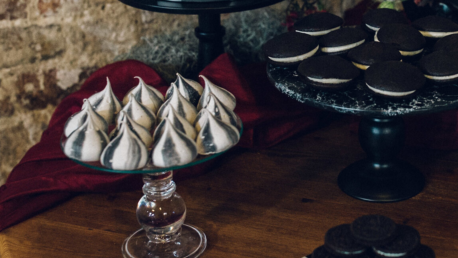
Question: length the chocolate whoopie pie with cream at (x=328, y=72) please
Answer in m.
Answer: 0.07 meters

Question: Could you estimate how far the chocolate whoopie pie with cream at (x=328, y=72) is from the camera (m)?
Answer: 1.26 meters

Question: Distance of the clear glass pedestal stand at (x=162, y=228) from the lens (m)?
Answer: 1.24 meters

